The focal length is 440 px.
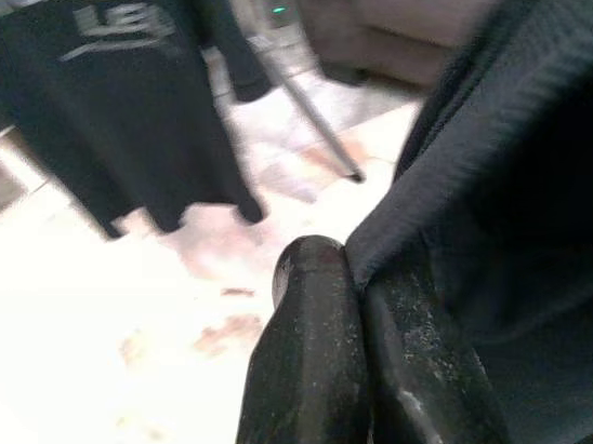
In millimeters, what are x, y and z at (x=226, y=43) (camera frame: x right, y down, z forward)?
(-76, -196, 484)

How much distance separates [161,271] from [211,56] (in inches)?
21.27

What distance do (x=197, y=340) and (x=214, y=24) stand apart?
1.885 ft

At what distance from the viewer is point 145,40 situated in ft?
1.603

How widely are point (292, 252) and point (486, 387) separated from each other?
39mm

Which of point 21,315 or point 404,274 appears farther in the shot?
point 21,315

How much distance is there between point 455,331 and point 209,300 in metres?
0.845

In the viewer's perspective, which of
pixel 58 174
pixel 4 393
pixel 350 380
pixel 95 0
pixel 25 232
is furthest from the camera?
pixel 25 232

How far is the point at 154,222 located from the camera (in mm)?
737

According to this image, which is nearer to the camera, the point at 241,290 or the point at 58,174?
the point at 58,174

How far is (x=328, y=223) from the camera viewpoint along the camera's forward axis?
3.031 feet

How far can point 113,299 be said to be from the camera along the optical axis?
0.911 metres

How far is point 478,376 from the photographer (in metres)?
0.057

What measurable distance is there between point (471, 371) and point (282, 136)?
107.3 centimetres

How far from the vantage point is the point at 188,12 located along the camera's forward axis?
0.469 metres

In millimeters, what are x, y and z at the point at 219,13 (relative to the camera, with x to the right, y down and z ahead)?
(-81, -220, 465)

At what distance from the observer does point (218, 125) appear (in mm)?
587

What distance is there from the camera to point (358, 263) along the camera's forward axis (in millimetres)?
75

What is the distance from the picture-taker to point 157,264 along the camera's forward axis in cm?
94.1

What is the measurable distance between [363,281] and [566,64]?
49mm

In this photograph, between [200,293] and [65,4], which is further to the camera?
[200,293]

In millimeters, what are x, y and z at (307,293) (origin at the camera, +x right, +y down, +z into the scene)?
(2, 11, 67)

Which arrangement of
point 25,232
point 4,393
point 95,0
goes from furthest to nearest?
point 25,232
point 4,393
point 95,0
